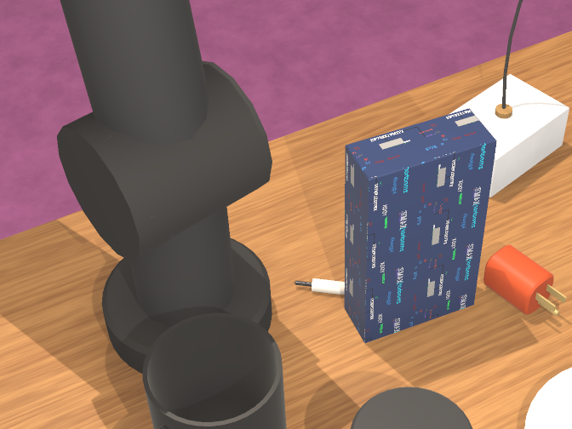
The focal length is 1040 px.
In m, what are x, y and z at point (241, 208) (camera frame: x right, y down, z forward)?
(-0.039, -0.005, 0.902)

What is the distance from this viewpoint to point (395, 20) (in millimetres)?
2444

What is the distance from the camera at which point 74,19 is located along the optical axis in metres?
0.607

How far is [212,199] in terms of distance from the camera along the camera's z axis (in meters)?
0.678

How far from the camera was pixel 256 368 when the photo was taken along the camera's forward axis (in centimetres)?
72.2

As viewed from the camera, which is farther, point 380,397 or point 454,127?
point 454,127

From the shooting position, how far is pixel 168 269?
723 millimetres

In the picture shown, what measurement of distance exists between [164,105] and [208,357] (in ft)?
0.620

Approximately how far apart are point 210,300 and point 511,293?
0.231 m

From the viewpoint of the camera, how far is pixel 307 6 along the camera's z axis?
249.6 centimetres

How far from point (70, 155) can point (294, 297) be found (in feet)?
0.760

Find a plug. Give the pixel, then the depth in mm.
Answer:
[324, 286], 824 mm

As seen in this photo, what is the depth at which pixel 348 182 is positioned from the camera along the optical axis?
2.344ft

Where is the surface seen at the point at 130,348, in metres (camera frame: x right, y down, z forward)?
(-0.113, 0.097, 0.762)

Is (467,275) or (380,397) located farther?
(467,275)

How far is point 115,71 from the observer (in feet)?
2.024

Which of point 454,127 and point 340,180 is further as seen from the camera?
point 340,180

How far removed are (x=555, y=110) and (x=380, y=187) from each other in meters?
0.293

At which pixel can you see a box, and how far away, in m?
(415, 222), 0.720 m
